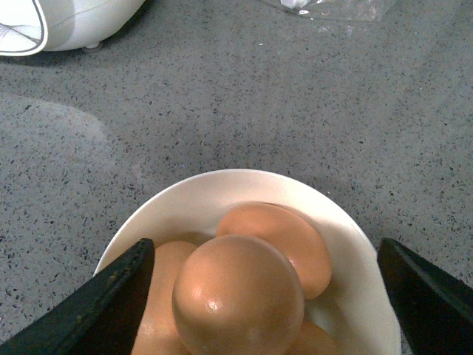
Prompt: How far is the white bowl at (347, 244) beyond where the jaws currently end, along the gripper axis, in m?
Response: 0.019 meters

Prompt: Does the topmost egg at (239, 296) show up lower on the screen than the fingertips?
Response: yes

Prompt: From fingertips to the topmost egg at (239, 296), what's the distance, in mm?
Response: 23 millimeters

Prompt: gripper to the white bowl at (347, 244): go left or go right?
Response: right

